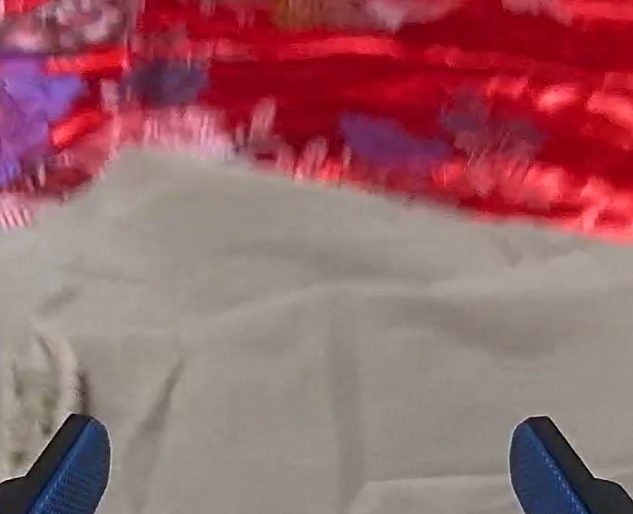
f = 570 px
[request] Find the real distance, not the image one, between the point at column 25, row 447 and the red flowered satin bedspread at column 406, row 65. Reply in plain English.
[reply] Somewhere around 337 mm.
[request] The point at column 189, row 324 or the red flowered satin bedspread at column 406, row 65: which one is nearer the camera? Reply in plain English.
[reply] The point at column 189, row 324 is in front.
[request] Estimate how far from the lens the point at column 384, row 4 is. Reply in plain English.
[reply] Roughly 470 mm.
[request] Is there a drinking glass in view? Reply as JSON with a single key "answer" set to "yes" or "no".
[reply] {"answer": "no"}
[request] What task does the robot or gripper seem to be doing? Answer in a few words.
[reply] Handling or folding cloth
[request] Which is at a greater distance from the camera, the point at column 220, row 382 or the point at column 25, row 447? Reply in plain English.
[reply] The point at column 220, row 382 is further.
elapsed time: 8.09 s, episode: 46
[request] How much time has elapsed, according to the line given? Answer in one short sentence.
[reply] The elapsed time is 8.09 s.
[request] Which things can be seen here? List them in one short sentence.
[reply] There is a plain greyish-beige cloth, a shiny red patterned fabric and two blue-and-black gripper fingertips.
